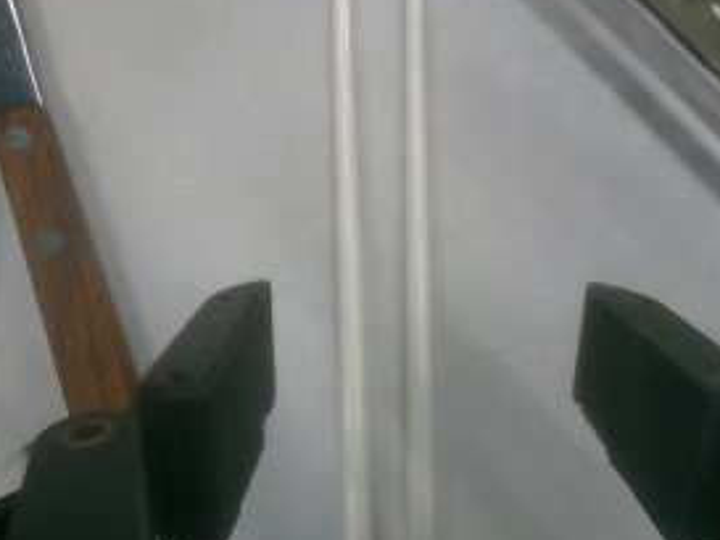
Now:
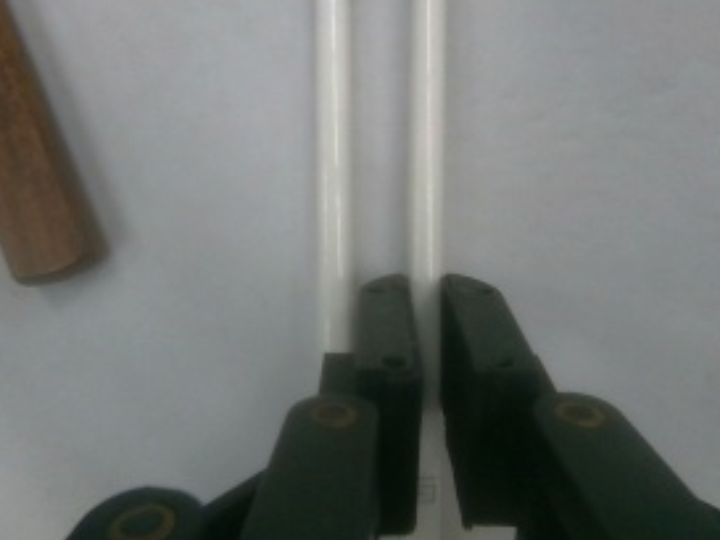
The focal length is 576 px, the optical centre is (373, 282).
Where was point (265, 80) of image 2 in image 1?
[299, 330]
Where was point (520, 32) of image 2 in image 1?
[492, 290]
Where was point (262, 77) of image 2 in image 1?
[297, 328]
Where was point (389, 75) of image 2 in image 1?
[395, 324]
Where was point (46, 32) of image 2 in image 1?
[133, 299]
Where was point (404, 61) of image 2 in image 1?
[406, 314]
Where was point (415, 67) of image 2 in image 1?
[415, 318]
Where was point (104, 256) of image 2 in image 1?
hidden
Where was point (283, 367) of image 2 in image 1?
out of view
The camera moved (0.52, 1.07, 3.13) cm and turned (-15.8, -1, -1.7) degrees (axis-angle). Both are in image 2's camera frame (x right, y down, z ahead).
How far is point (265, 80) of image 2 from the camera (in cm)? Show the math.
In image 1: (299, 330)
Lens distortion: small
Corrected for the turn = (299, 330) rotated by (15.8, 1, 1.7) degrees = (309, 168)
Shift in y = 168 - 80 = 88 px
Pixels from centre = 168 - 282 = -114 px
Depth = (focal length × move down - pixels from centre × move ahead) / shift = (576 × 1.07 - (-114) × 3.13) / 88 = (616.32 - (-356.82)) / 88 = 973.14 / 88 = 11.1 cm
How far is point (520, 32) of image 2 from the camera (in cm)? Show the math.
In image 1: (492, 290)
Lens distortion: small
Corrected for the turn = (492, 290) rotated by (15.8, 1, 1.7) degrees = (509, 131)
Shift in y = 131 - 32 = 99 px
Pixels from centre = 131 - 282 = -151 px
Depth = (focal length × move down - pixels from centre × move ahead) / shift = (576 × 1.07 - (-151) × 3.13) / 99 = (616.32 - (-472.63)) / 99 = 1088.95 / 99 = 11.0 cm
